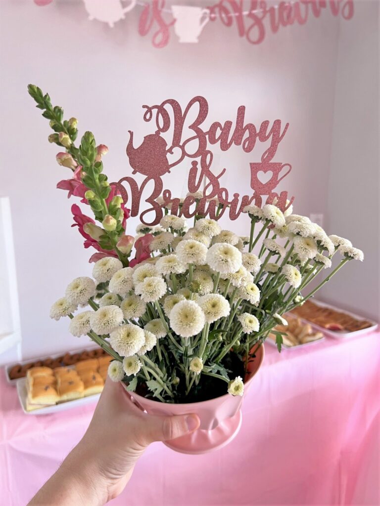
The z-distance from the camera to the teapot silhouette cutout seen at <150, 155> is 21.4 in.
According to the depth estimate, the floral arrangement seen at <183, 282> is 20.3 in from the camera.
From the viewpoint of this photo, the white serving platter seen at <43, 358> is 45.0 in away.
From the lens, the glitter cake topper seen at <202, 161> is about 21.7 in away.
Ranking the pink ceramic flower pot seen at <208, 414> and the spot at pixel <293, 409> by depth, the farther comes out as the spot at pixel <293, 409>.
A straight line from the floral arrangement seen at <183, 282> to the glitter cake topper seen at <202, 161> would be 5.1 in long.
